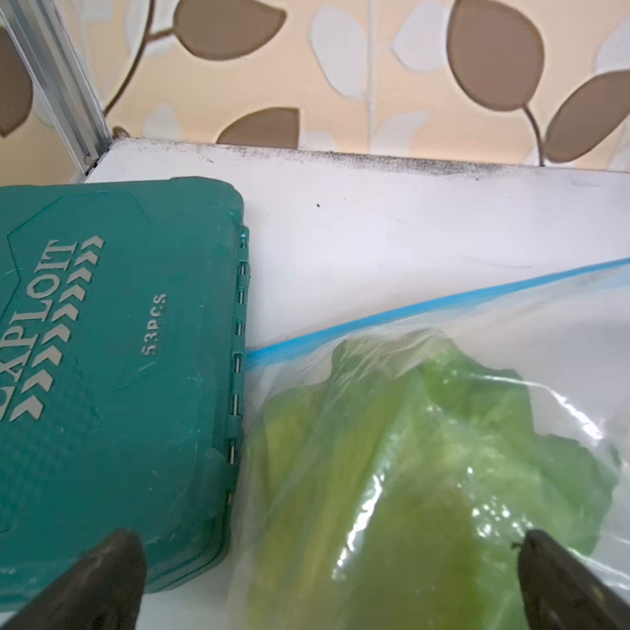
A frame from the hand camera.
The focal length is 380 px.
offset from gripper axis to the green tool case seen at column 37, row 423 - 5.2 in to the left; 0.9 in down
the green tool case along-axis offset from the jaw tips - 2.9 in
